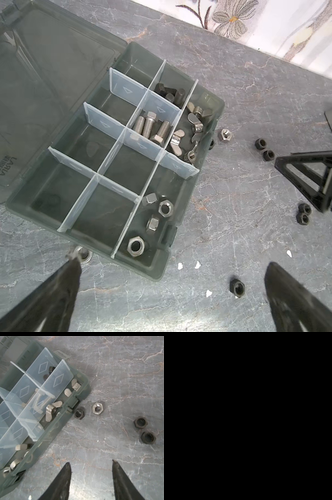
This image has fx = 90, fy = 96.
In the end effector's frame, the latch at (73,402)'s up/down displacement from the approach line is 1.0 in up.
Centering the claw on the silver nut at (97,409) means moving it 0.7 in to the right and 0.1 in up.
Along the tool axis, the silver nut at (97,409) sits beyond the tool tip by 5.2 in.
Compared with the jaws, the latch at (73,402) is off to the left.
